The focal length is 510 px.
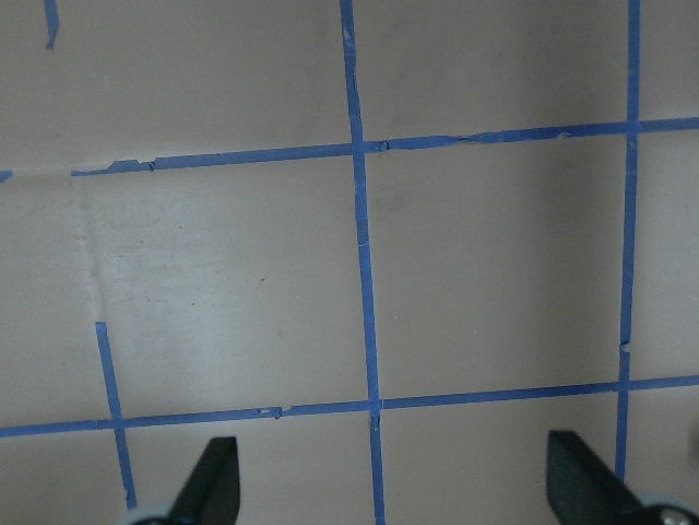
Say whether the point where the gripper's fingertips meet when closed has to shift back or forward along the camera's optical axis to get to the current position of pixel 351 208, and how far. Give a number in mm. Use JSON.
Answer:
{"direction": "forward", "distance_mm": 289}

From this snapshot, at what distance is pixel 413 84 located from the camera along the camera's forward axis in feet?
1.409

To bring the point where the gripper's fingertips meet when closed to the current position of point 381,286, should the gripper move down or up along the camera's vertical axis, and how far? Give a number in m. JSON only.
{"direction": "up", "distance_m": 0.036}

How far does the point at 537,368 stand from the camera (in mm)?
481

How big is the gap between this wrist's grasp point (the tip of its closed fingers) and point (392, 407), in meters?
0.339

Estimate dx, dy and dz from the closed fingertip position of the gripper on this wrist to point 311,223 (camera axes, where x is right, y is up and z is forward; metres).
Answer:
(-0.047, 0.092, 0.292)

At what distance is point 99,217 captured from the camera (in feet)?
1.473

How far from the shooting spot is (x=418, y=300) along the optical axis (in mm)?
467

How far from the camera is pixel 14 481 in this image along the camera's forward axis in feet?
1.641

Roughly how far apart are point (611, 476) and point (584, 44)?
407 millimetres

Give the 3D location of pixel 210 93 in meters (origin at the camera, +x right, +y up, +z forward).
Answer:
(-0.120, 0.143, 0.429)

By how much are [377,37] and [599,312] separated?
1.036 ft

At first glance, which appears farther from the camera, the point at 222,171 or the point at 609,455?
the point at 609,455

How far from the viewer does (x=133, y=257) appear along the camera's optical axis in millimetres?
457

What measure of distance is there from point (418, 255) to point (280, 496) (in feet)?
0.909

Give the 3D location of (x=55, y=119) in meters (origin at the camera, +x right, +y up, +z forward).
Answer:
(-0.253, 0.122, 0.433)

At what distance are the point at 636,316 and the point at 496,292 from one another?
134mm

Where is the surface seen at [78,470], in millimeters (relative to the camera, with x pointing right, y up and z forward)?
(-269, -205, 498)

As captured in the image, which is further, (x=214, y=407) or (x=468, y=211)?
(x=214, y=407)

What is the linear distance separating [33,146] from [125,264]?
126mm

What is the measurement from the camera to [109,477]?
19.68 inches

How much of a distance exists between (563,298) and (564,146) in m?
0.137

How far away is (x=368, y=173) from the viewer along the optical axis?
0.444 m

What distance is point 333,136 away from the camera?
17.21 inches

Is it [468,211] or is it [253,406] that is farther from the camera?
[253,406]
